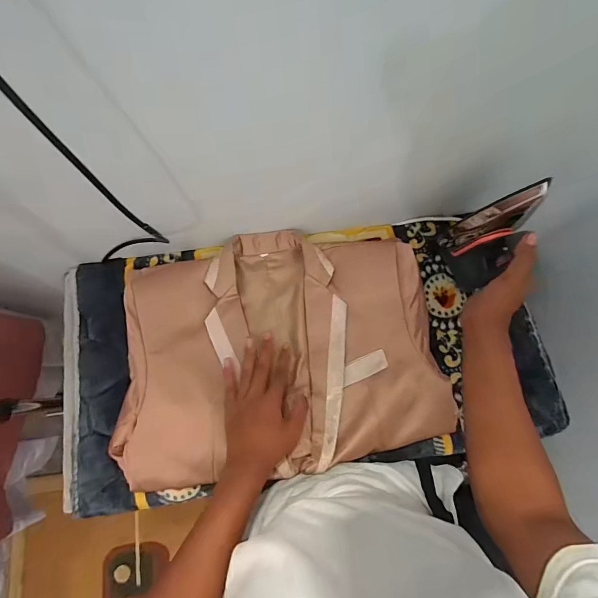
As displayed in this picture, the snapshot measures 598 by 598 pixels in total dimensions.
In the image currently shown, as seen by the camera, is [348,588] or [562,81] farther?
[562,81]

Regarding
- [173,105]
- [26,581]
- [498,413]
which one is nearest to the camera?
[498,413]

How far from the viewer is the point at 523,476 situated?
38.8cm

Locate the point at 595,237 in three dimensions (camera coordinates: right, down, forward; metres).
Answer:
(0.437, -0.091, 0.524)

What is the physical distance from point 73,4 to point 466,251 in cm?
96.7

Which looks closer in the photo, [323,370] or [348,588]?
[348,588]

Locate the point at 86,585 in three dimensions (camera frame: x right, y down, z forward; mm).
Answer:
(-838, 1131, 1403)

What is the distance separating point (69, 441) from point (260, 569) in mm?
410

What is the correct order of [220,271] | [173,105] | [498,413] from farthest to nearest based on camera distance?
1. [173,105]
2. [220,271]
3. [498,413]

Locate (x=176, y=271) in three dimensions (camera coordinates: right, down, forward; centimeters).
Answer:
(-20.2, -4.6, 58.7)

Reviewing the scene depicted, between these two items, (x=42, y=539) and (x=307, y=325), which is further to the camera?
(x=42, y=539)

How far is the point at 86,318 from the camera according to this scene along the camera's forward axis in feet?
1.98

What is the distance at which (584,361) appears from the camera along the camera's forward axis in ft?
1.88

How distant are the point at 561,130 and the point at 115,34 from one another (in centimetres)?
95.3

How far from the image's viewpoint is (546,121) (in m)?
0.59

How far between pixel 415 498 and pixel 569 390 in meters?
0.36

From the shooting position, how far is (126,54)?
2.814ft

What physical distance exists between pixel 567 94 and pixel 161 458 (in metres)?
0.82

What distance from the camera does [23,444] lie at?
757mm

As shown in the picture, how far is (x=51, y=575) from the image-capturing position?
1.34 metres

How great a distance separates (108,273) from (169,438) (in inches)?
12.10

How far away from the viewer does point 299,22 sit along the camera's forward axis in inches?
36.35

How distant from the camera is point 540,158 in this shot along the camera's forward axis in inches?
23.85
